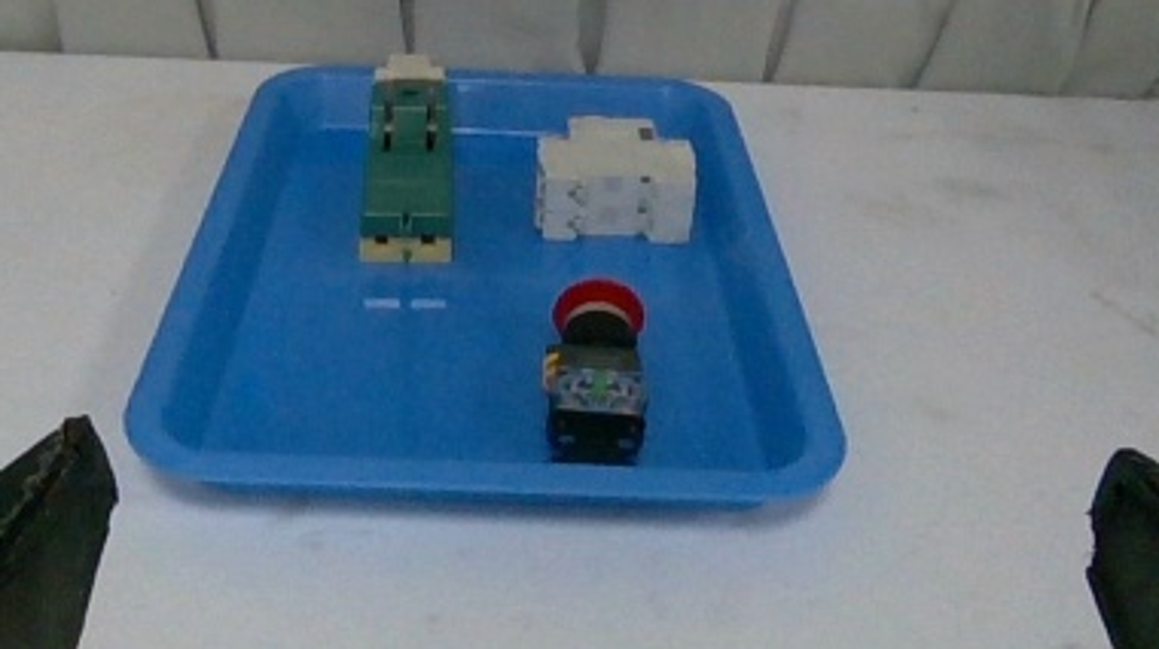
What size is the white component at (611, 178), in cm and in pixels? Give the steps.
Physical span ≈ 7.5 cm
Edge pixels: (539, 177), (694, 181)
Span in pixels = √((694 - 539)² + (181 - 177)²) = 155 px
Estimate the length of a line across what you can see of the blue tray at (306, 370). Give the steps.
Physical span ≈ 26.1 cm
Edge pixels: (180, 275), (793, 297)
Span in pixels = √((793 - 180)² + (297 - 275)²) = 613 px
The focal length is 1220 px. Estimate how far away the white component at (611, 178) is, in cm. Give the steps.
Distance = focal length · physical span / span in pixels = 1220 · 7.5 / 155 = 59.0 cm
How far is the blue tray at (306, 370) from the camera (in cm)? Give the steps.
Distance = focal length · physical span / span in pixels = 1220 · 26.1 / 613 = 51.9 cm
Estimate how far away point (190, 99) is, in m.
0.724
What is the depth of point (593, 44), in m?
0.746
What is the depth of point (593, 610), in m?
0.415
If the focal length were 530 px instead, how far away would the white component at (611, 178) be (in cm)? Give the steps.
Distance = focal length · physical span / span in pixels = 530 · 7.5 / 155 = 25.6 cm
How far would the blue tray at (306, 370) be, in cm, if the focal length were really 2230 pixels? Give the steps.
Distance = focal length · physical span / span in pixels = 2230 · 26.1 / 613 = 94.9 cm
